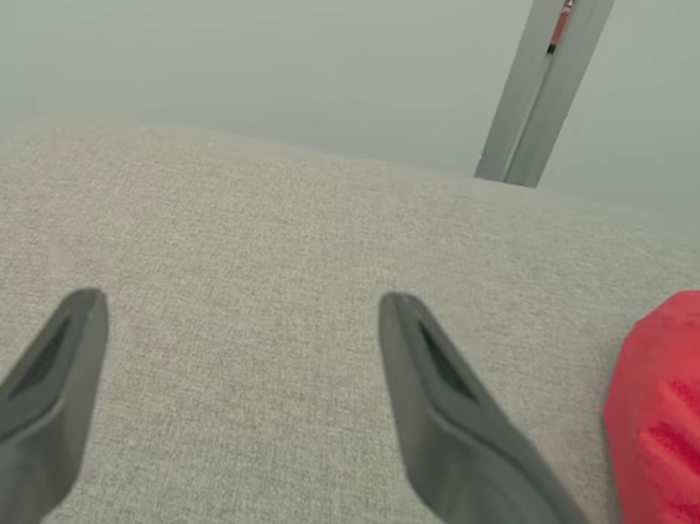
### Could you estimate how far the point at (331,262) is from the camera? Reply in plain English.
In this image, the depth of the point at (331,262) is roughly 0.343 m.

### Camera distance of the point at (221,8)? Reply in plain English.
Measured from the camera, the point at (221,8) is 0.719 m away.

### what depth is the point at (16,124) at
Reply in plain English.
The photo places the point at (16,124) at a depth of 0.454 m.

### Can you tell if the point at (499,262) is closer to the camera than the point at (673,346)?
No

### Give the depth of the point at (371,236) relative to the camera. Reply in plain English.
The camera is separated from the point at (371,236) by 0.375 m.

### depth of the point at (600,169)
Reply in plain English.
The point at (600,169) sits 0.825 m from the camera.

